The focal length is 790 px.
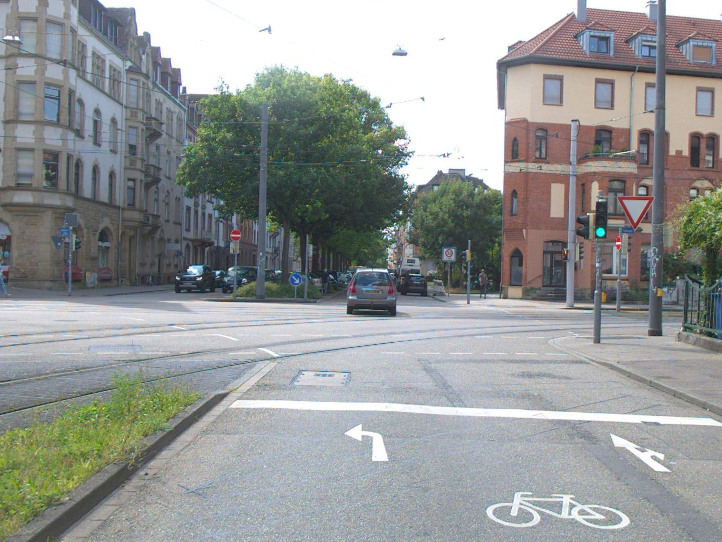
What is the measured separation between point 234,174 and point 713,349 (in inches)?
1305

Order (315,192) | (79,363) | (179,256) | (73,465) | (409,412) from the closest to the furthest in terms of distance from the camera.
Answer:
(73,465), (409,412), (79,363), (315,192), (179,256)

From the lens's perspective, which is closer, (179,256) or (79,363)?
(79,363)

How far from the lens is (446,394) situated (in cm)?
994

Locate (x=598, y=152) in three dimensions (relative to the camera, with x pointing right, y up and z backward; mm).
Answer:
(14791, 7044, -48573)

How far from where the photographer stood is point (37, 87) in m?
45.4

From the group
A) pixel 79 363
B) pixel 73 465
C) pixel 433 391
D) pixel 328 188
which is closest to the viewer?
pixel 73 465

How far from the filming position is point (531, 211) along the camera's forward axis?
49296 mm

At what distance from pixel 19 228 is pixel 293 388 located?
4030cm

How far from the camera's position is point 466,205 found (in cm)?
7177

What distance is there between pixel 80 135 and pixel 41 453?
157ft

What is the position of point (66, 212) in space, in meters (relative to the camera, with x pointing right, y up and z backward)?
(-17.16, 3.24, -47.00)

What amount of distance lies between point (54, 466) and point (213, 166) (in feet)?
131

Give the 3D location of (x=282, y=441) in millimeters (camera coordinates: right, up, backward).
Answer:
(-687, -1433, -6994)

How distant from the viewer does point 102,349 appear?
14.3 meters

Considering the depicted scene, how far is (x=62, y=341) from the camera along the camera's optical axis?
15698 millimetres

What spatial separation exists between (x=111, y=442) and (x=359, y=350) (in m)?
8.99

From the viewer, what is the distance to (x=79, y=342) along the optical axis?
1548cm

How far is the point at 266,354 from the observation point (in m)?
14.1

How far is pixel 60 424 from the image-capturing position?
22.5 feet

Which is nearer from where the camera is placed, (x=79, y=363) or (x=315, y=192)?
(x=79, y=363)

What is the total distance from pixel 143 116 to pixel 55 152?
581 inches
